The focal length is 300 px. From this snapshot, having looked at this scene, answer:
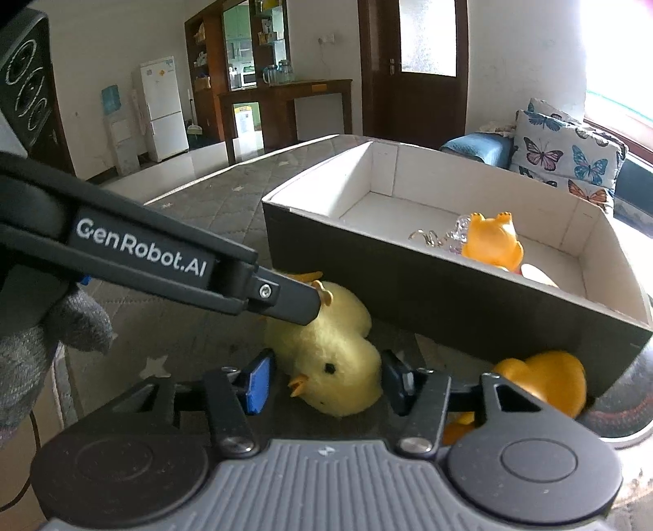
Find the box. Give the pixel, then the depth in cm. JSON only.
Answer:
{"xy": [449, 294], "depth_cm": 16.0}

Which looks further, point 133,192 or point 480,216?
point 133,192

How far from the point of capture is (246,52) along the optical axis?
328.8 cm

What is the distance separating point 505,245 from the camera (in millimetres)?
177

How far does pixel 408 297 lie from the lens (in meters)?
0.179

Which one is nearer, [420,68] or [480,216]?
[480,216]

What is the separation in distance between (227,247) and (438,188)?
0.964 ft

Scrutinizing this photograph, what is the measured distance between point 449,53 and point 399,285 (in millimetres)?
2444

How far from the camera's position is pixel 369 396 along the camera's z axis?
12.2cm

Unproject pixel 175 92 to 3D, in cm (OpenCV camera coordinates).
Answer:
(-197.2, -250.2, 304.3)

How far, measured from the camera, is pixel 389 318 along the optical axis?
0.203m

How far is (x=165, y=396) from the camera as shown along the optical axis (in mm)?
72

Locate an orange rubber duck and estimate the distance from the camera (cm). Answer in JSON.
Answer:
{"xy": [543, 380], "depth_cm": 11.8}

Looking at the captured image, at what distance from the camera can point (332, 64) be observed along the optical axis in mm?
2035

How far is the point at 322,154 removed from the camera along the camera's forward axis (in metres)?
0.547

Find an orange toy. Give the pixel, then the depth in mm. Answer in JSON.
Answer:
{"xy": [494, 241], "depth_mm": 180}

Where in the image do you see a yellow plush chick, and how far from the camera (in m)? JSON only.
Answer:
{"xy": [331, 360], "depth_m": 0.122}

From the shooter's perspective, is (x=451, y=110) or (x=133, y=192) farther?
(x=133, y=192)

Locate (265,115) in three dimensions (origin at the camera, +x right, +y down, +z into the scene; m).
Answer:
(-0.611, -1.692, 2.695)

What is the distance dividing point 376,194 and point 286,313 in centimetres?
26.8

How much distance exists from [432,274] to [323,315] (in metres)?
0.066
